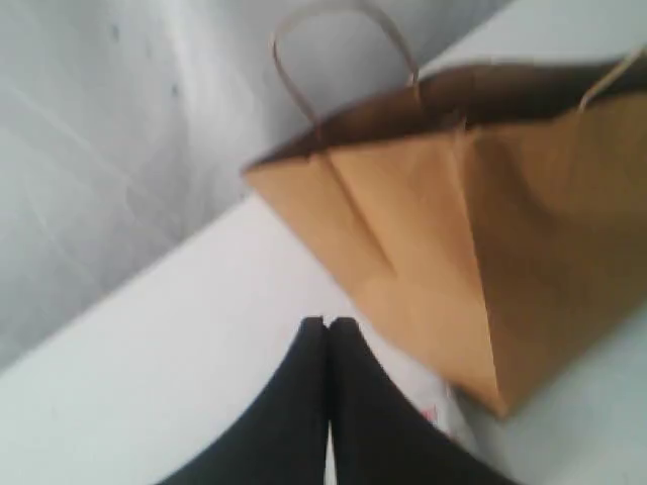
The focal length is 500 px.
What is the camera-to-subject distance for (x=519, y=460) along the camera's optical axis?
403mm

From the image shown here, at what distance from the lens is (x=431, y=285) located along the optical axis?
32.6 cm

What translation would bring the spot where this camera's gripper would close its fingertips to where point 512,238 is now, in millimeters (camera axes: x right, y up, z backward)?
(103, 22, -155)

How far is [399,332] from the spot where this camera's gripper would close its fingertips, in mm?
325

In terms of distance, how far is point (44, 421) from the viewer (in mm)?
589

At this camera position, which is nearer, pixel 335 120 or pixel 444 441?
pixel 444 441

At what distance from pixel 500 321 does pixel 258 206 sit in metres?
0.427

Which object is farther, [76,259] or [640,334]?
[76,259]

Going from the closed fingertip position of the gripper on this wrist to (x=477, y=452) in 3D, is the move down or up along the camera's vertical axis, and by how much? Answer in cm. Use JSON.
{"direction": "down", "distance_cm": 16.1}

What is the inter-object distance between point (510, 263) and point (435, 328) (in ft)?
0.351

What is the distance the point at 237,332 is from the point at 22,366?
12.20 inches

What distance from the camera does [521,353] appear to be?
345 millimetres

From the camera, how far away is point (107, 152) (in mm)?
662

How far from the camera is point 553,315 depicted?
33.1 cm

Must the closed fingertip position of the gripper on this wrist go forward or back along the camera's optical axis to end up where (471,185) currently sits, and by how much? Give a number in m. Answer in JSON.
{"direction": "forward", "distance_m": 0.124}

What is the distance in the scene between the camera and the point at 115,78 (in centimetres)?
60.9

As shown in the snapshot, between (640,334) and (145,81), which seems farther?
(145,81)

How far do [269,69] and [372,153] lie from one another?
1.591 feet

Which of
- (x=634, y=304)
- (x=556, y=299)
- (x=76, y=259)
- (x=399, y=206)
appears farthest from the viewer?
(x=76, y=259)

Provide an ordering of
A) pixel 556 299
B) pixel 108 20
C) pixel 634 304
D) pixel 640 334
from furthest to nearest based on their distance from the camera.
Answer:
pixel 108 20
pixel 640 334
pixel 634 304
pixel 556 299

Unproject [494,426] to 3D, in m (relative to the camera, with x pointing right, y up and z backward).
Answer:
(0.146, -0.174, -0.423)

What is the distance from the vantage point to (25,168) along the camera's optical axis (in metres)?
0.620

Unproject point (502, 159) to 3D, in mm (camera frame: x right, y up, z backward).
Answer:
(87, 29, -241)

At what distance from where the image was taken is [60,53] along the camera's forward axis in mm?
559

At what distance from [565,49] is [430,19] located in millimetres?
223

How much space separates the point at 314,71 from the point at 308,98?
44 mm

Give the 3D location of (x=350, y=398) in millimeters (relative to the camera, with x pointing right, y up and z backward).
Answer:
(5, -29, -81)
